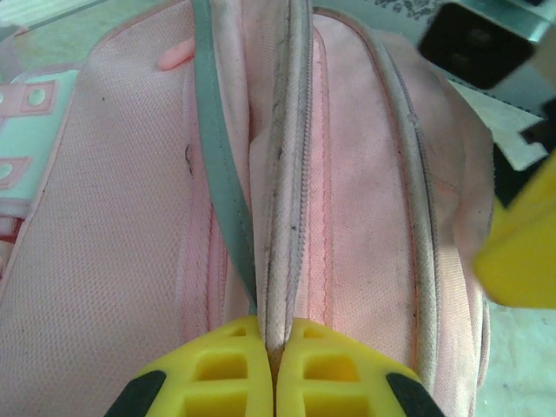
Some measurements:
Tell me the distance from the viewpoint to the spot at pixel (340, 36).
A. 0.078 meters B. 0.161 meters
B.
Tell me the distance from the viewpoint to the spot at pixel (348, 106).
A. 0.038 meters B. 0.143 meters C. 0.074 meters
B.
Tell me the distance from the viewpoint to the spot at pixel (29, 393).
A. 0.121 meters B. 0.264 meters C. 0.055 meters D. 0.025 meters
A.
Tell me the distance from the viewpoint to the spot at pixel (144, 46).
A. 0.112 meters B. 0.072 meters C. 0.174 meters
C.
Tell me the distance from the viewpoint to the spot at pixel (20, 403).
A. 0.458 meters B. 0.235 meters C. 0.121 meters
C.
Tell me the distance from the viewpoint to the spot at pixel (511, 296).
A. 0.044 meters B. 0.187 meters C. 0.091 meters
C.
